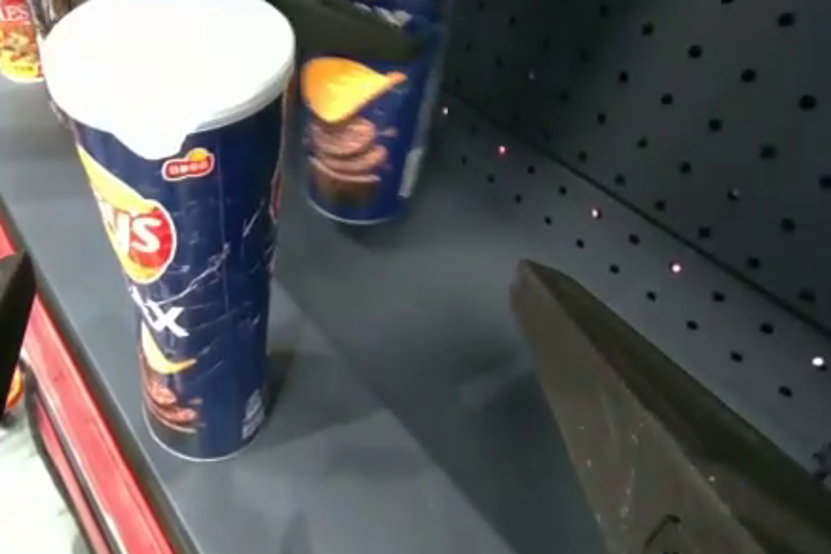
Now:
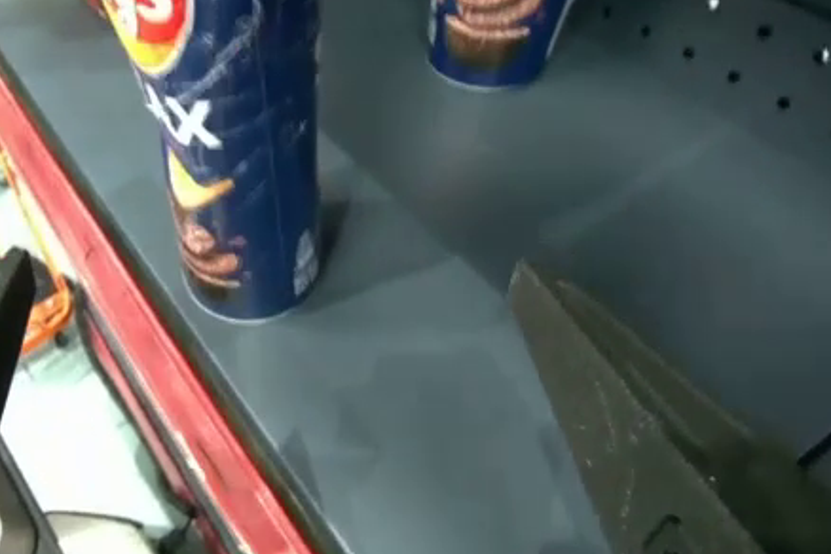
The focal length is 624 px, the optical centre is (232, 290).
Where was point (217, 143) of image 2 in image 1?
[185, 334]
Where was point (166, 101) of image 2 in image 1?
[147, 302]
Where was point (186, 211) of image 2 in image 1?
[154, 372]
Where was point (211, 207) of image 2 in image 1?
[176, 375]
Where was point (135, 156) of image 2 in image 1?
[106, 295]
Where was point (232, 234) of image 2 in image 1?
[191, 395]
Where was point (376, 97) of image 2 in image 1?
[325, 253]
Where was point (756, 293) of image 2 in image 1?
hidden
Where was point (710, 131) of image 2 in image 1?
hidden
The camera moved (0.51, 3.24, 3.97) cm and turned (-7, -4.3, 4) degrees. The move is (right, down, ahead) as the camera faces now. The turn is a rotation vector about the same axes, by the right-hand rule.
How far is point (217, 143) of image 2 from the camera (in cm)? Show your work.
Same point in image 1: (185, 334)
Lens distortion: small
Without the rotation = (185, 334) rotated by (7, 4.3, -4) degrees = (232, 259)
Disparity in y = 259 - 143 = 116 px
Pixels from centre = 259 - 290 = -31 px
Depth = (focal length × move down - pixels from centre × move ahead) / disparity = (624 × 3.24 - (-31) × 3.97) / 116 = (2021.76 - (-123.07)) / 116 = 2144.83 / 116 = 18.5 cm
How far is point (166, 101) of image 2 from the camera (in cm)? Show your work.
Same point in image 1: (147, 302)
Lens distortion: small
Without the rotation = (147, 302) rotated by (7, 4.3, -4) degrees = (192, 230)
Disparity in y = 230 - 101 = 129 px
Pixels from centre = 230 - 290 = -60 px
Depth = (focal length × move down - pixels from centre × move ahead) / disparity = (624 × 3.24 - (-60) × 3.97) / 129 = (2021.76 - (-238.2)) / 129 = 2259.96 / 129 = 17.5 cm
